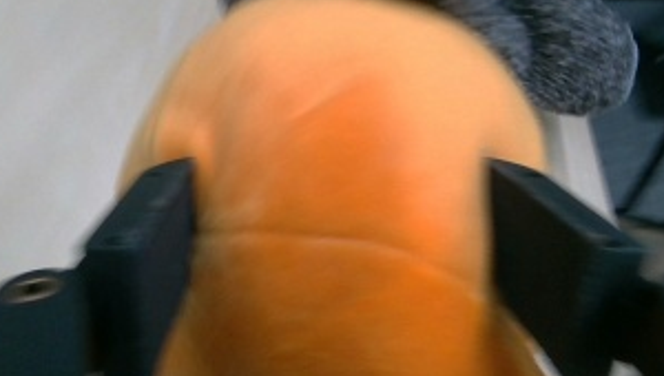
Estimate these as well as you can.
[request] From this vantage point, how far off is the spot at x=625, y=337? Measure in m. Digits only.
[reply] 0.073
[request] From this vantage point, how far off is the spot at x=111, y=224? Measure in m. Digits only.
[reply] 0.070
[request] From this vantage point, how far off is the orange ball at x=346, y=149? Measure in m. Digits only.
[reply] 0.088
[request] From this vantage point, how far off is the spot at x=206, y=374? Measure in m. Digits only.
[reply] 0.092
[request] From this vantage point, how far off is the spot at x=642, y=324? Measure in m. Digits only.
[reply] 0.071
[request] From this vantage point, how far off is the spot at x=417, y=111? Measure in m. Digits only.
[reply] 0.094
